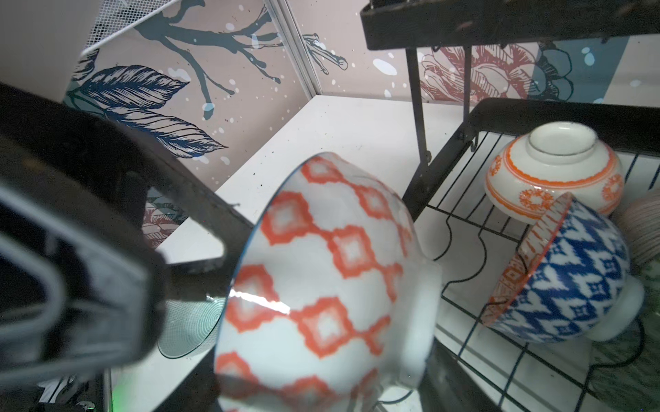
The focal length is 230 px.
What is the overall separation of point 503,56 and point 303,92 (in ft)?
1.739

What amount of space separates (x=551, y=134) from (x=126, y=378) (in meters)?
0.627

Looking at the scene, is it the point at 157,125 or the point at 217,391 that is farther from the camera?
the point at 157,125

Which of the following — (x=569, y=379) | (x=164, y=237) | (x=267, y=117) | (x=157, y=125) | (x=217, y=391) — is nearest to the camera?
(x=217, y=391)

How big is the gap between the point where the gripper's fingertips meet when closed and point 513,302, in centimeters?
13.3

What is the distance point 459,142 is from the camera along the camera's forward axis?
31.2cm

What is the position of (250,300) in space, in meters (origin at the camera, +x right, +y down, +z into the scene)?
(-0.022, 0.025, 0.064)

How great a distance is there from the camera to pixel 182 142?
57.1 centimetres

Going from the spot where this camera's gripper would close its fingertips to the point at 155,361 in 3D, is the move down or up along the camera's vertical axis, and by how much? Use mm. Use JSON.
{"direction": "down", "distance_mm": 176}

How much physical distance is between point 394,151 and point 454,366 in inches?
15.38

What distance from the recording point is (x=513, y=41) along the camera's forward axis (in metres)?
0.087

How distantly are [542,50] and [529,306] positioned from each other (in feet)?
1.268

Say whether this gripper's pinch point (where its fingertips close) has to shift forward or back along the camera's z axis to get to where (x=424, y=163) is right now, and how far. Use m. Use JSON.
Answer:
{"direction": "forward", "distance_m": 0.150}

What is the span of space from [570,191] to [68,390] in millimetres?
710

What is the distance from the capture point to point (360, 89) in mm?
628

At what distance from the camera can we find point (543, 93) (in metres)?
0.372

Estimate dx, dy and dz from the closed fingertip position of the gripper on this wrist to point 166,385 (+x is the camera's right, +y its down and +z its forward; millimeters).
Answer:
(-224, 188, 226)

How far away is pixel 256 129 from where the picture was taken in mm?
684

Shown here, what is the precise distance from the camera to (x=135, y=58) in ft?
1.548

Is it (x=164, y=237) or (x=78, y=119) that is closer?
(x=78, y=119)

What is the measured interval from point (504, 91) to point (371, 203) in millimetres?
476

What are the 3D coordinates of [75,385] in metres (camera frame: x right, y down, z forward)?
(-0.401, 0.270, 0.364)

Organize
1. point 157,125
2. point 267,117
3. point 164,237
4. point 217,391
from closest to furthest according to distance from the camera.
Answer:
point 217,391 → point 157,125 → point 164,237 → point 267,117

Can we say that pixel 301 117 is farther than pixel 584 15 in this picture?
Yes

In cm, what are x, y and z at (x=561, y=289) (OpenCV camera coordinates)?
(13.9, 4.9, 13.8)

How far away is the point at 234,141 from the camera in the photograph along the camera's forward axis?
0.654m

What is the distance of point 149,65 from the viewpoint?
0.488 meters
